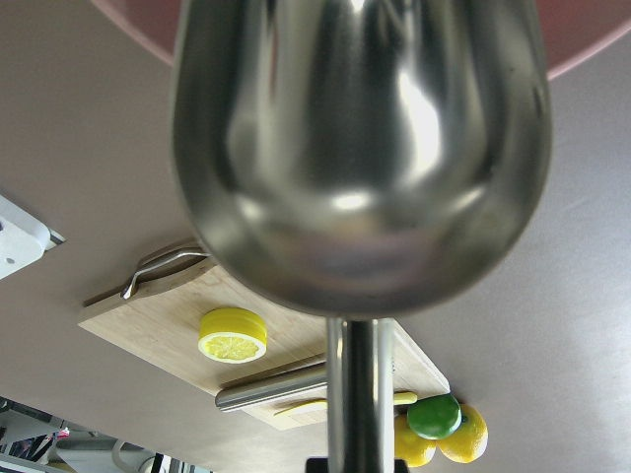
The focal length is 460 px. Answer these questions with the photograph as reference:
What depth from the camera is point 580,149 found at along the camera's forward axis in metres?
0.29

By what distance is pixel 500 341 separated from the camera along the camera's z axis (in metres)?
0.47

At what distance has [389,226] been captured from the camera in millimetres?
103

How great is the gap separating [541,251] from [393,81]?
318 mm

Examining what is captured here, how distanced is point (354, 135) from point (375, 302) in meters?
0.04

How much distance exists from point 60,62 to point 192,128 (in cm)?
18.3

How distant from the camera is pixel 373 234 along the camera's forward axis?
10.4 centimetres

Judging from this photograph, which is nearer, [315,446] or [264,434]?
[264,434]

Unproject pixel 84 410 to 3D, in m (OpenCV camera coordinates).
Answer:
(-0.306, 0.231, 0.599)

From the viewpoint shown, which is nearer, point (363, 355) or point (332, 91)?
point (332, 91)

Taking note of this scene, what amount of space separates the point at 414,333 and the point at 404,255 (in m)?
0.37

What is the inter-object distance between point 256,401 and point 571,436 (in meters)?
0.52

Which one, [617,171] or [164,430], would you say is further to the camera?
[164,430]

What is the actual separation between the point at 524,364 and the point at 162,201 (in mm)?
427

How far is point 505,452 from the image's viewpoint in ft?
2.47

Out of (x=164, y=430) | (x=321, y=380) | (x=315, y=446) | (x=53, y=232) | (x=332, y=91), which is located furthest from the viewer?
(x=315, y=446)

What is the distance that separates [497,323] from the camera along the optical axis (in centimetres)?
44.6

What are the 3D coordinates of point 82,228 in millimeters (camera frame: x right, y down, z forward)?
(-173, -5, 336)

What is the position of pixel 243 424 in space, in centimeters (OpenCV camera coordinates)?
(-10.4, 26.7, 64.3)

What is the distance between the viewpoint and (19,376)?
1.709 feet

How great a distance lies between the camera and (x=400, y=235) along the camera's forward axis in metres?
0.10

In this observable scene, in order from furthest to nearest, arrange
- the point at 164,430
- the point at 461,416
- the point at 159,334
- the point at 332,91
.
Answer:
1. the point at 164,430
2. the point at 461,416
3. the point at 159,334
4. the point at 332,91

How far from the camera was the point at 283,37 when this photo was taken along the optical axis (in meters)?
0.09
